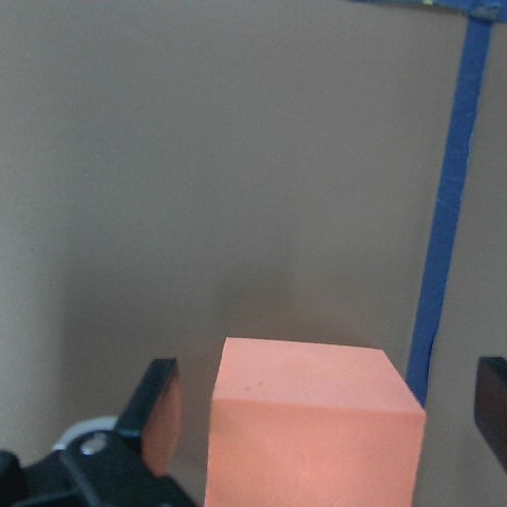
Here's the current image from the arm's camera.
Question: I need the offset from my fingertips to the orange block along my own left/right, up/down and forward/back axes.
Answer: The move is 0.3 cm to the left, 0.6 cm down and 2.1 cm back.

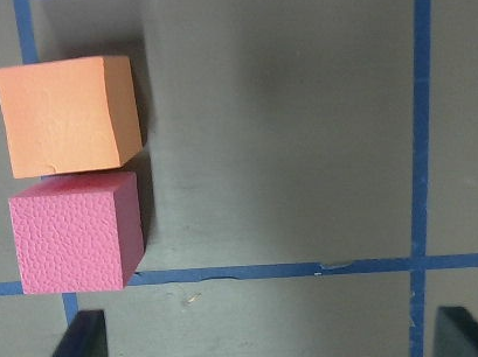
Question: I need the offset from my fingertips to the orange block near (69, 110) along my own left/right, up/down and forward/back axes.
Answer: The move is 10.1 cm to the left, 5.1 cm up and 14.6 cm forward.

